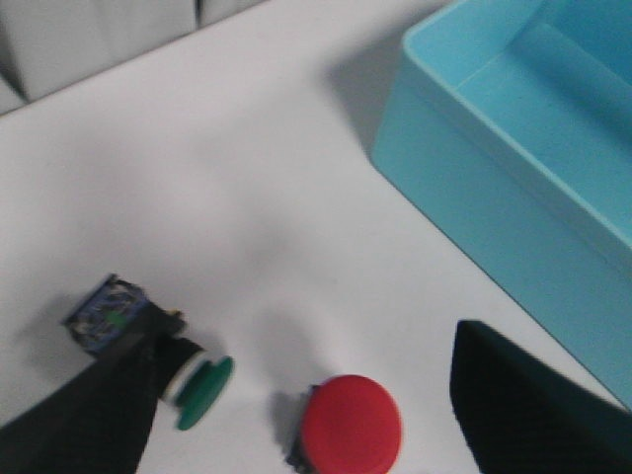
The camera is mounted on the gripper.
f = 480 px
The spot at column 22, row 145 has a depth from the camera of 28.6 cm.
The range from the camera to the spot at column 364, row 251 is 29.8 cm.
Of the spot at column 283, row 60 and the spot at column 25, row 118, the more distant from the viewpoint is the spot at column 283, row 60.
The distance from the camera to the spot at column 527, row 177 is 22.6 cm.
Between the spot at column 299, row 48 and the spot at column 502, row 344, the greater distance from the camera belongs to the spot at column 299, row 48.
